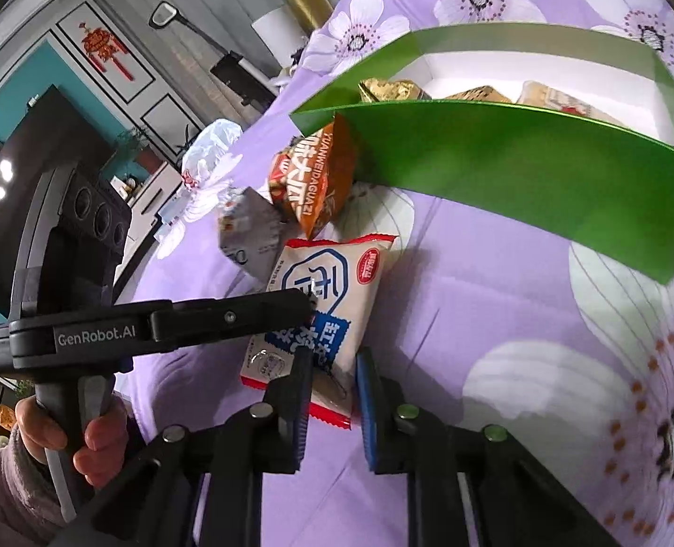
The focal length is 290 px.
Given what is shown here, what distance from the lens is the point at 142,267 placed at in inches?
68.70

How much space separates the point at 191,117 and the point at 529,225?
257.6 cm

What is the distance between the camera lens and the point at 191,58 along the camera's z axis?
1340 millimetres

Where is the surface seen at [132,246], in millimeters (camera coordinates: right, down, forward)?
(-1482, -211, 1717)

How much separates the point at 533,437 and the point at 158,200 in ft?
7.43

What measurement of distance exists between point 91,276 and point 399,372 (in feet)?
0.56

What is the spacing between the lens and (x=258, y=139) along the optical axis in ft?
1.36

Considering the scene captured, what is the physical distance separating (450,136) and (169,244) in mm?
379

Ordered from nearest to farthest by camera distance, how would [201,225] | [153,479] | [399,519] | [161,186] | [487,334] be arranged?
1. [153,479]
2. [399,519]
3. [487,334]
4. [201,225]
5. [161,186]

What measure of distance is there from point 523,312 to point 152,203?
2.23m

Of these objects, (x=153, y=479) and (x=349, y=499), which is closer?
(x=153, y=479)

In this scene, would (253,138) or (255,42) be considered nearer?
(253,138)

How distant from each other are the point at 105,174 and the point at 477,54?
2372 mm

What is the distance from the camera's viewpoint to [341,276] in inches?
5.24

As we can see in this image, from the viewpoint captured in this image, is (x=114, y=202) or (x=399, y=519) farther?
(x=114, y=202)

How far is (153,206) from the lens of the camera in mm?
1759

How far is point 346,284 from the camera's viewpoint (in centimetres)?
13.0

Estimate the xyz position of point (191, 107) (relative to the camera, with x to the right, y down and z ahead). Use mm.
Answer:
(-1203, -1387, 1891)

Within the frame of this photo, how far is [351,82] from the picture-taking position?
0.23 metres

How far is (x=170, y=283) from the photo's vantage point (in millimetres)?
292

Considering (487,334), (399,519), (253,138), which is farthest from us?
(253,138)

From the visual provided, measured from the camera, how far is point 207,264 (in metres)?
0.27

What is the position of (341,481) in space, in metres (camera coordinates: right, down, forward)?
(0.002, 0.090, 0.102)
